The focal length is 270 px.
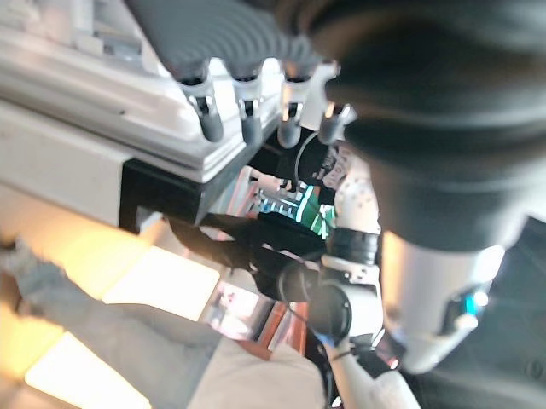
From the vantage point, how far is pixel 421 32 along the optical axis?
0.045 meters

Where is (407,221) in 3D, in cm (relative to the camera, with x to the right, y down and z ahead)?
(3.6, 0.0, 7.5)

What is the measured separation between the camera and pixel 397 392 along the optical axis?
0.998 ft

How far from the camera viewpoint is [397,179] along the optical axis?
6.7 centimetres

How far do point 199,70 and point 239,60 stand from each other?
0.018 metres

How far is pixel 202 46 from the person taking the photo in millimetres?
76

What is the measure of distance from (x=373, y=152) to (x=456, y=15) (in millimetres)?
29

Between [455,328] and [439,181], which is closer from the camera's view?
[439,181]

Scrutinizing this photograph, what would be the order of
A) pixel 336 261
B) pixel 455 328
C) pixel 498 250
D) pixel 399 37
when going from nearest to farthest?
pixel 399 37, pixel 498 250, pixel 455 328, pixel 336 261

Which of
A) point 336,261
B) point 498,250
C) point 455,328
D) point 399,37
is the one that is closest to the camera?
point 399,37

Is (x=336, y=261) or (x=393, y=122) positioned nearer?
(x=393, y=122)

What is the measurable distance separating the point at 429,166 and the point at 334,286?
0.305 meters

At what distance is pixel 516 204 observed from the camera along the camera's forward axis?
0.062 meters

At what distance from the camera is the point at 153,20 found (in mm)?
68

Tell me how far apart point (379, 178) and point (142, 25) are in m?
0.074

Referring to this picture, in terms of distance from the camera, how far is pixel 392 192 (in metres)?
0.071

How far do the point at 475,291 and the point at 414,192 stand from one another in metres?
0.048

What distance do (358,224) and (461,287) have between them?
285 mm

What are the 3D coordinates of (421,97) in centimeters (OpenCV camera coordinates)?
(2.7, -2.4, 5.2)

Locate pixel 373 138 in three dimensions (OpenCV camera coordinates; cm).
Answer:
(2.3, -2.0, 6.5)

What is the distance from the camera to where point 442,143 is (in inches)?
2.20

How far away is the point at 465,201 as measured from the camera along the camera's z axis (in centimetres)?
6.3

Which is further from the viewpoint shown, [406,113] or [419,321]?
[419,321]
